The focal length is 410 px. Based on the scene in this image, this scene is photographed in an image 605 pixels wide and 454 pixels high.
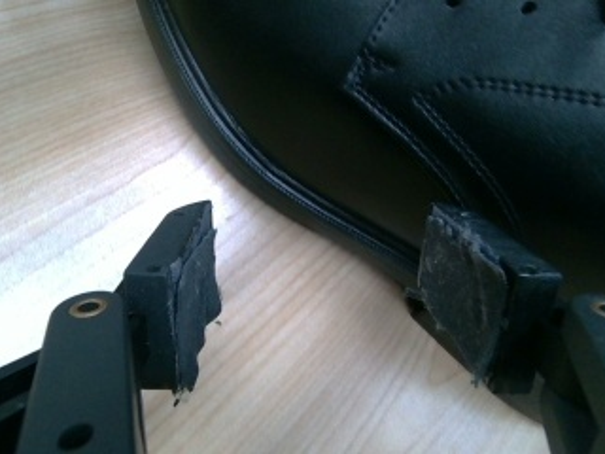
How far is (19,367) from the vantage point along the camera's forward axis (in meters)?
0.062

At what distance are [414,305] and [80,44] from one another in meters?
0.163

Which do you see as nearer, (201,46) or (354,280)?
(201,46)

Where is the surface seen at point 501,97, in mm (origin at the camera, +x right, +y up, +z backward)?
(47, 31, -100)

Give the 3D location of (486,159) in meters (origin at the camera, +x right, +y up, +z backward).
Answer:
(0.045, 0.017, -0.104)

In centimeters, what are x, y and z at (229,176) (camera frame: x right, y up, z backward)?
(-2.8, 1.9, -15.3)

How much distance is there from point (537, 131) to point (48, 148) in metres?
0.145

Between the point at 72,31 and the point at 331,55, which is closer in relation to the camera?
the point at 331,55

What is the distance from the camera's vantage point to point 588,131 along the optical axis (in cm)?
9.3

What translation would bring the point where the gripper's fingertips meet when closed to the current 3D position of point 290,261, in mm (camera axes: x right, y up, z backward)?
(-8, -6, -37)

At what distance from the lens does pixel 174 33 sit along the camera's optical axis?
0.144 m

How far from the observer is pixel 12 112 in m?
0.132

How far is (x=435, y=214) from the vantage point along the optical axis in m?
0.098

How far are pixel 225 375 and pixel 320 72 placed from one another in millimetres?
97

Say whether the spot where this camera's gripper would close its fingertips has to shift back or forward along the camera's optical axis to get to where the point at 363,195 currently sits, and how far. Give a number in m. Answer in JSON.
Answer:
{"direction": "forward", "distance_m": 0.019}

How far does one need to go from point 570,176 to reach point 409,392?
0.092m

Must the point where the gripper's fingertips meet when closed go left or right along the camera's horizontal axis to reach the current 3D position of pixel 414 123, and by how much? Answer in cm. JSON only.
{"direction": "right", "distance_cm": 2.6}

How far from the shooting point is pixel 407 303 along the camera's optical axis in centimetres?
16.2

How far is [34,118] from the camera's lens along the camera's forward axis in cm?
13.4

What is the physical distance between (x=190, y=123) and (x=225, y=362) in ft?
0.291

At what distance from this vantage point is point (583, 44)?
0.309 ft

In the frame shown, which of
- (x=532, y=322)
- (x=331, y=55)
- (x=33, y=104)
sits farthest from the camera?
(x=33, y=104)

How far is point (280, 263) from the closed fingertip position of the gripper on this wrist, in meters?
0.038

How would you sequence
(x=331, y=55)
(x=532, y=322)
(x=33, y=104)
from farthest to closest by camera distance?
1. (x=33, y=104)
2. (x=331, y=55)
3. (x=532, y=322)

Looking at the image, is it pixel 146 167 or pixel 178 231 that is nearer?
pixel 178 231

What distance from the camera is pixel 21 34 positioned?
0.143 metres

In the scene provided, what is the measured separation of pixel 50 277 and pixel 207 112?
7.4 centimetres
